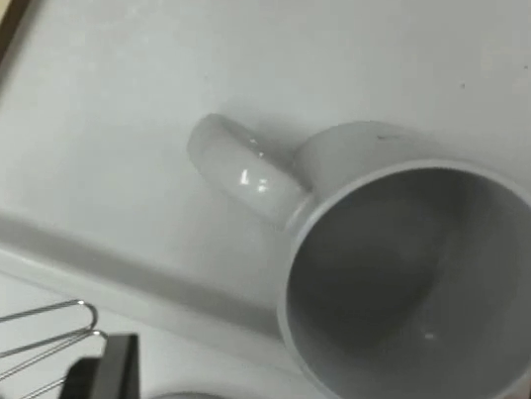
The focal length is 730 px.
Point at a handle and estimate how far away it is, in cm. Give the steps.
Position in the image: (237, 168)
Opposite edges: (227, 193), (266, 152)
Size in the image = √((266 - 227)² + (193 - 152)²) = 57 px
True size ≈ 1.7 cm
Distance from the camera = focal length · true size / size in the image = 730 · 1.7 / 57 = 21.8 cm
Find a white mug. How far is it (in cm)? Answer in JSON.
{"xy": [421, 304], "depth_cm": 29.0}
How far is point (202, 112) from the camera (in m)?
0.291
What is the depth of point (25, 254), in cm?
28.9
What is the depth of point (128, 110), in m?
0.292
